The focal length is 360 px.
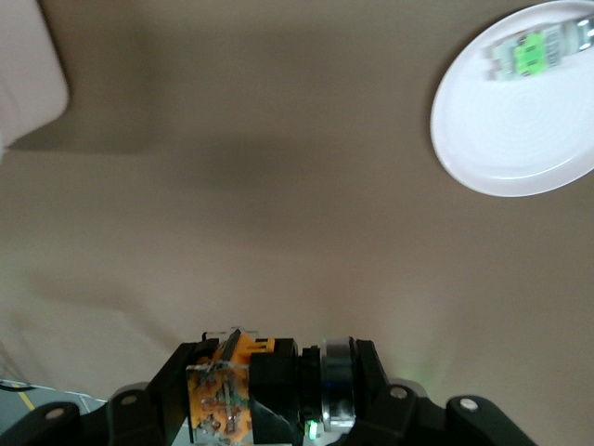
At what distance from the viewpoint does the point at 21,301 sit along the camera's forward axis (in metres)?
0.699

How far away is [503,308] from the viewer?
49.7cm

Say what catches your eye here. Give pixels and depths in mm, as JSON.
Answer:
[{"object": "orange switch", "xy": [223, 395], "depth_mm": 131}]

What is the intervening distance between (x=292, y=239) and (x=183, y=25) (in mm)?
284

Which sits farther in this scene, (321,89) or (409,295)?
(409,295)

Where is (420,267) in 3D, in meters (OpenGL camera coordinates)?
(0.165, -0.058, -0.484)

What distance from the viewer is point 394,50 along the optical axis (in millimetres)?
353

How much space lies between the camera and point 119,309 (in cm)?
65.5

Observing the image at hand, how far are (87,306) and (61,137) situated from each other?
0.339 meters

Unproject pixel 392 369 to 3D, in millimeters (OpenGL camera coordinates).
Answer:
(158, -246, -607)

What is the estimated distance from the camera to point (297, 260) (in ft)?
1.697

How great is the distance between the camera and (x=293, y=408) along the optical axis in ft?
0.420

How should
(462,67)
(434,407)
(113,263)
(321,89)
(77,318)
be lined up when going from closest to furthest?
(434,407), (462,67), (321,89), (113,263), (77,318)

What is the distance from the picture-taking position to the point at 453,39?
0.339 meters

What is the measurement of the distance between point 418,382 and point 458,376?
68 mm

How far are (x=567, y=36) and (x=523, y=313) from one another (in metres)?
0.353

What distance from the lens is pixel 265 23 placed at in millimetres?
361

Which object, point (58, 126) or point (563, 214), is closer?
point (563, 214)
